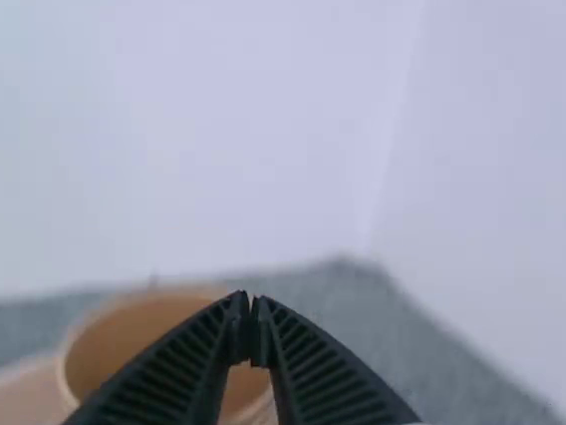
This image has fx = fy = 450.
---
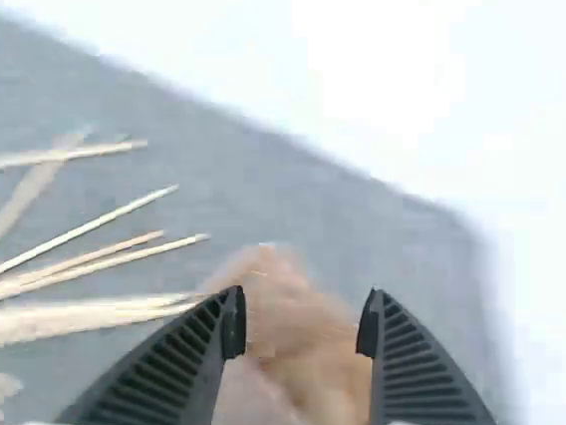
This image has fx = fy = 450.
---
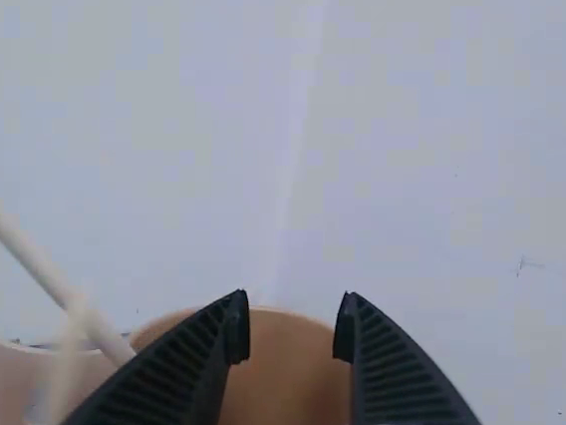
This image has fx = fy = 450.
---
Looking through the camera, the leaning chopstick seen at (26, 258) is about 41.8 cm away.
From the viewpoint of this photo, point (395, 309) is 48.7 cm away.
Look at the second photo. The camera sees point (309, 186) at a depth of 53.9 cm.
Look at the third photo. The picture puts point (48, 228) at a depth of 42.5 cm.
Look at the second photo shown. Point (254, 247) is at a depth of 45.7 cm.
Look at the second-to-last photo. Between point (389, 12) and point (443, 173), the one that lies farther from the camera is point (443, 173).
